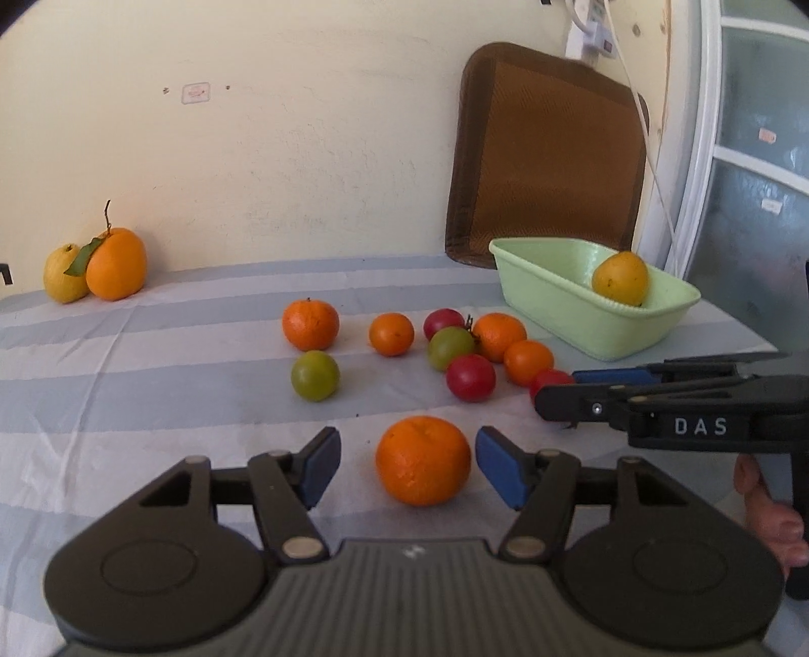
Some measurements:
Measure the width of the green fruit seen at (316, 373) from the image. A rough figure will do.
=> 3 cm.
Compare the depth of the green fruit seen at (316, 373) and the yellow fruit seen at (622, 277). Which is farther?
Options: the green fruit | the yellow fruit
=> the yellow fruit
